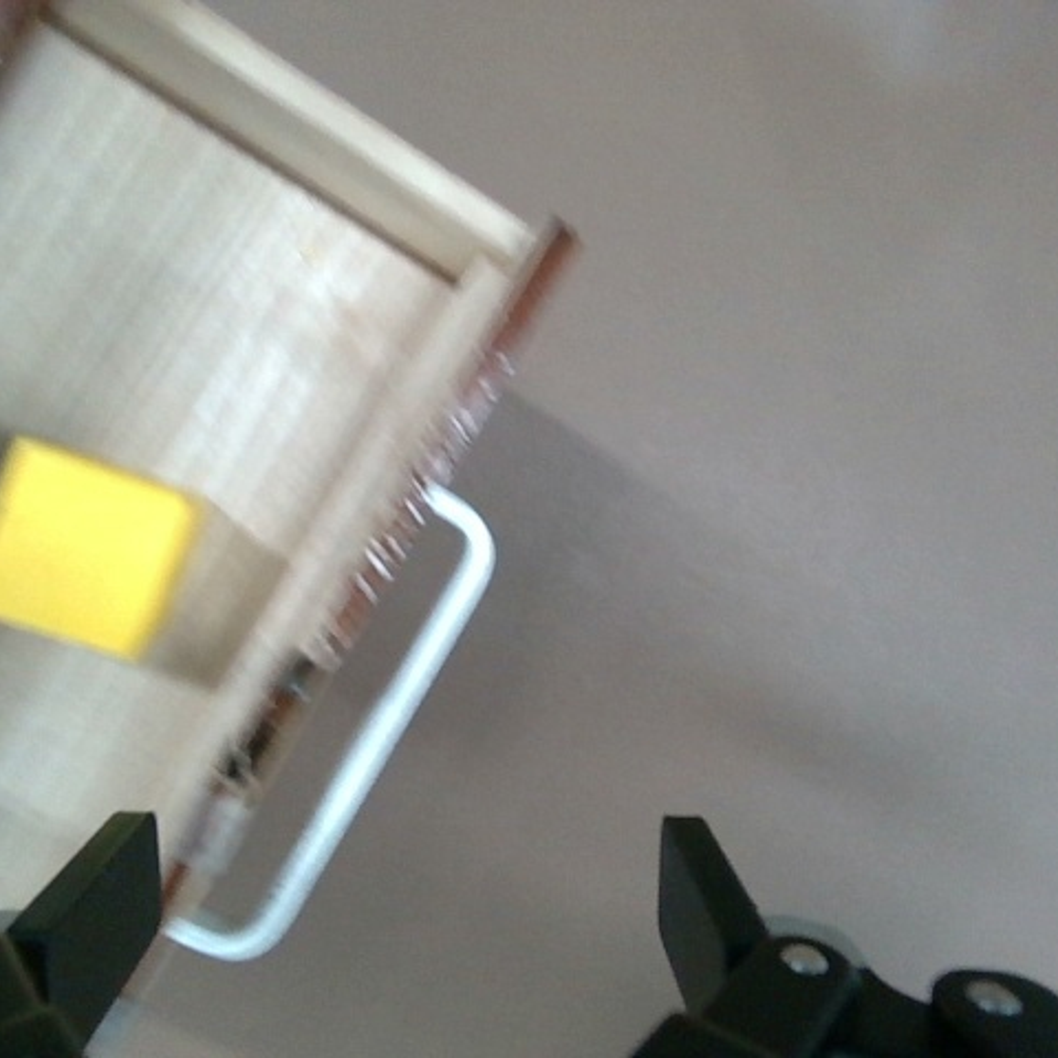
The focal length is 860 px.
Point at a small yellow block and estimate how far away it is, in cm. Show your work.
Location: (82, 545)
Edges: (52, 635), (110, 466)
Size in pixels = √((110 − 52)² + (635 − 466)²) = 179 px
Actual size ≈ 5.2 cm
Depth = focal length × actual size ÷ size in pixels = 860 × 5.2 ÷ 179 = 25.0 cm
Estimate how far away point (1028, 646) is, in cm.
46.5
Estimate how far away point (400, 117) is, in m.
0.41
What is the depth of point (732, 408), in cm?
43.9
